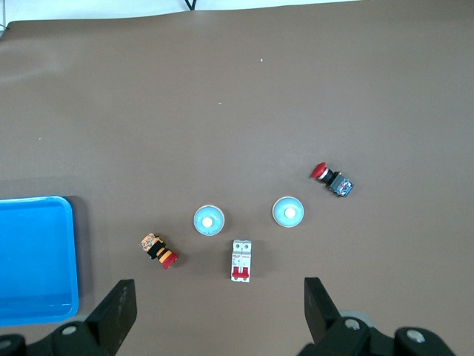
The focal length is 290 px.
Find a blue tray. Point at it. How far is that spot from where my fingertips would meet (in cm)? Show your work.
Where the fingertips would meet: at (219, 283), depth ≈ 16.4 cm
Blue tray: at (38, 272), depth ≈ 61.7 cm
Ahead = object depth − fingertip depth = 61.7 − 16.4 = 45.3 cm
Right of the fingertips ≈ -42.4 cm
Down from the fingertips ≈ 14.3 cm
Total distance = √(ahead² + right² + down²) = √(45.3² + (-42.4)² + 14.3²) = 63.7 cm
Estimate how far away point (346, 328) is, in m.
0.102
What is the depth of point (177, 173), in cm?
61.0
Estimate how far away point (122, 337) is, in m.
0.132
